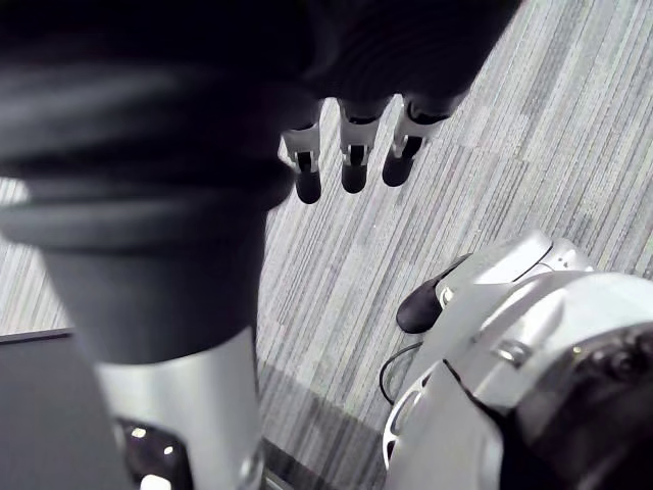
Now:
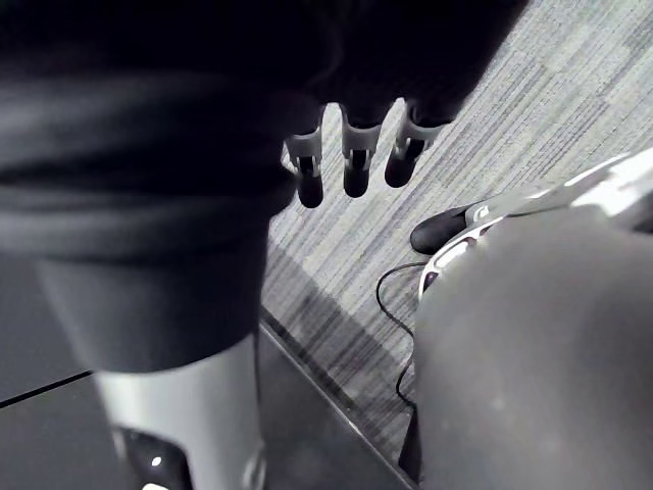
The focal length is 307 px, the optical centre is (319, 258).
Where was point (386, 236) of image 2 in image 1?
[372, 324]
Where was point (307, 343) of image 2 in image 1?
[322, 469]
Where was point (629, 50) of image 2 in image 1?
[527, 116]
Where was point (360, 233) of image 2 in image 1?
[346, 327]
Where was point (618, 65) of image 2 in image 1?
[523, 130]
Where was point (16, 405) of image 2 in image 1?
out of view
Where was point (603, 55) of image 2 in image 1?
[507, 125]
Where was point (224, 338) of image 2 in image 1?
on the gripper
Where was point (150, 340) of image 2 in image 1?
on the gripper
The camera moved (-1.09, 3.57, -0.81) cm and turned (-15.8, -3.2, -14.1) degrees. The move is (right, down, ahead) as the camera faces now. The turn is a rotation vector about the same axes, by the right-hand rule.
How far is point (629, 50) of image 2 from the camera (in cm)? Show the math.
Match in image 1: (527, 116)
Lens distortion: too large to triangulate
Depth by eye ≈ 47.8 cm
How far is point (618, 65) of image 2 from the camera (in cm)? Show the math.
Match in image 1: (523, 130)
Lens distortion: too large to triangulate
Depth by eye ≈ 48.6 cm
